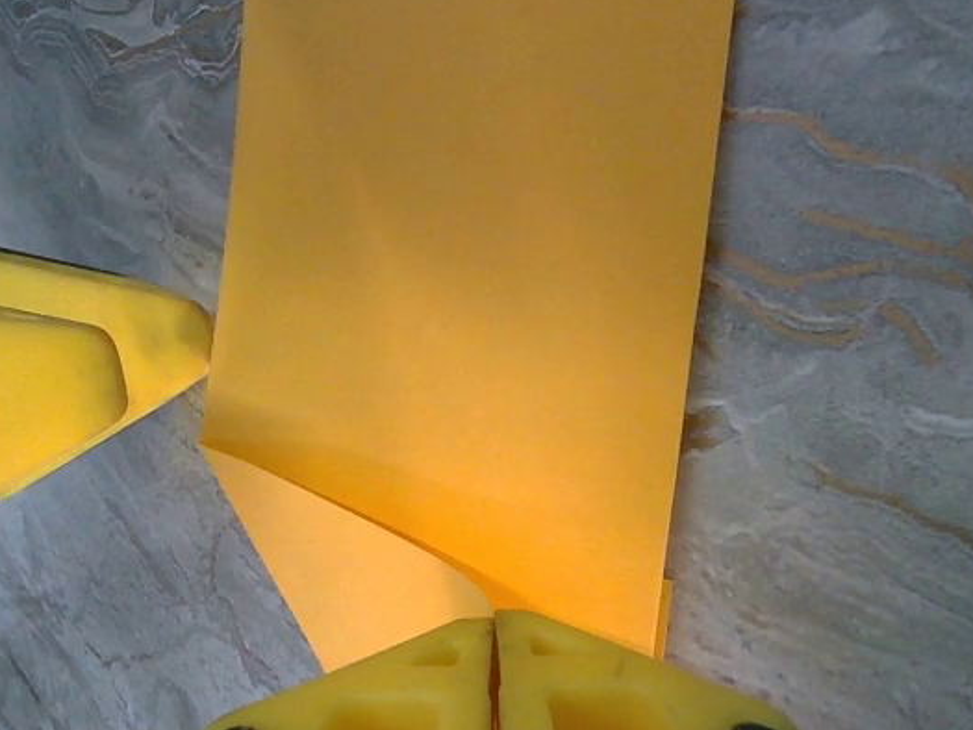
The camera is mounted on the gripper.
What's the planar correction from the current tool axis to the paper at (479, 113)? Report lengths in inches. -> left: 0.1in, then up: 2.4in
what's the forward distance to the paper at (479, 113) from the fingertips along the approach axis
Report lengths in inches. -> 2.1in
